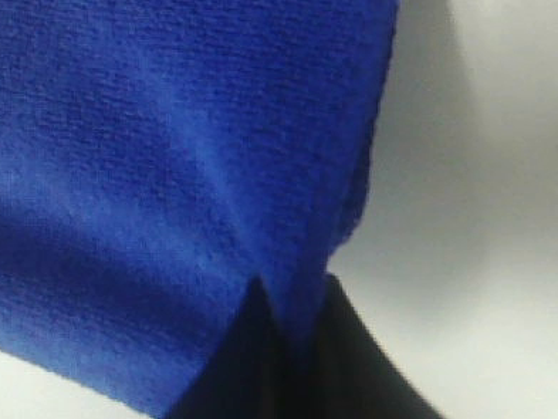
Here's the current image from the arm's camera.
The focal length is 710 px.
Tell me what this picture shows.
A blue piece of fuzzy cloth, probably a towel, lies on a pale surface, with blurry dark gripper fingers at the bottom edge.
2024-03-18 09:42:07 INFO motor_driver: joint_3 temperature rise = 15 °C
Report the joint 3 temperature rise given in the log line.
15 °C
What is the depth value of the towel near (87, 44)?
141 millimetres
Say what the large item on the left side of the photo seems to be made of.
It seems to be made of soft, fuzzy fabric, like terry cloth.
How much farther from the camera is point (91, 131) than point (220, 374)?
56 millimetres
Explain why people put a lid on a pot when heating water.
A lid traps heat and steam, so the water boils faster.
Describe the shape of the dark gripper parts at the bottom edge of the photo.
They taper upward to narrow, blurry tips.
